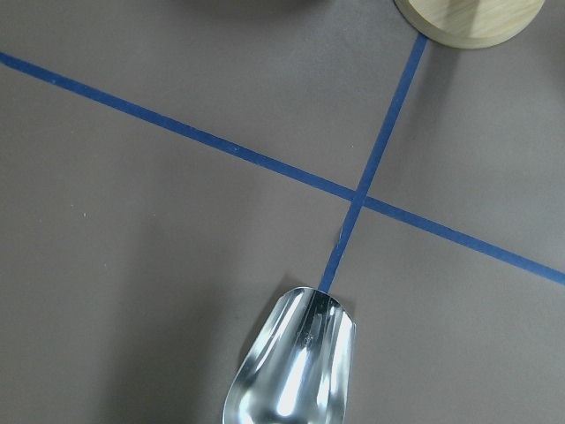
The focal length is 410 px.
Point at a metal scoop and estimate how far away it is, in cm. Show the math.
Position in the image: (291, 380)
Edge pixels: (248, 353), (350, 366)
Size in the image = sqrt((350 - 248)**2 + (366 - 353)**2) = 103 px
True size ~ 8.8 cm
Distance from the camera = focal length * true size / size in the image = 410 * 8.8 / 103 = 35.0 cm
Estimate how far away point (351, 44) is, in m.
0.37
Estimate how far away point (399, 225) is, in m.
0.37
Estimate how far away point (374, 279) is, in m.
0.36
